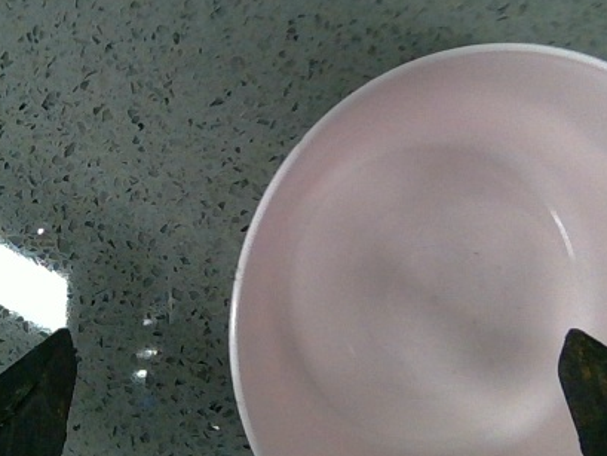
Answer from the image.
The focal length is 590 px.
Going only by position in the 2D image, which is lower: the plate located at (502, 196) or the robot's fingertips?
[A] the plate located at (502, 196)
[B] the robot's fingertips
B

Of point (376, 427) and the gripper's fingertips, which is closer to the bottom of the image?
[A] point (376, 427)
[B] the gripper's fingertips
A

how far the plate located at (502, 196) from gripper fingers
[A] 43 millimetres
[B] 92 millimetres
B

